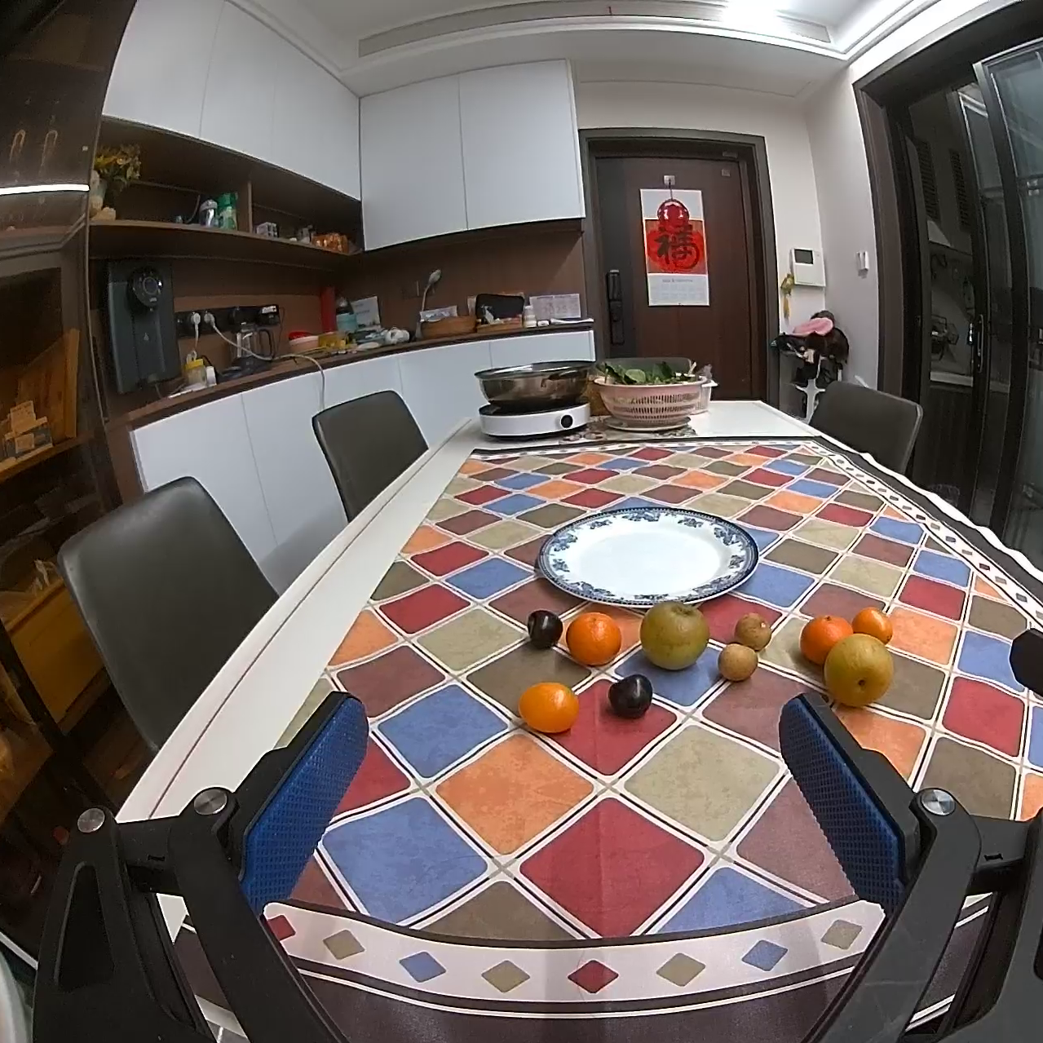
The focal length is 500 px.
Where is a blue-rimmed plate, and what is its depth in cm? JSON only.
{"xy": [630, 557], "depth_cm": 50.8}
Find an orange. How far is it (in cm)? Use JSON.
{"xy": [549, 708], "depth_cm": 29.3}
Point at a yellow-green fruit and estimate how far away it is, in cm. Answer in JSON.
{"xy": [857, 668], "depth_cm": 27.4}
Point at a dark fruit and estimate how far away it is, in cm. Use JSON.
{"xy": [630, 697], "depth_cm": 30.3}
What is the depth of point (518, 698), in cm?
33.4
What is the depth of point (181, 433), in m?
0.80
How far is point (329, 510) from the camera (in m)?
1.45
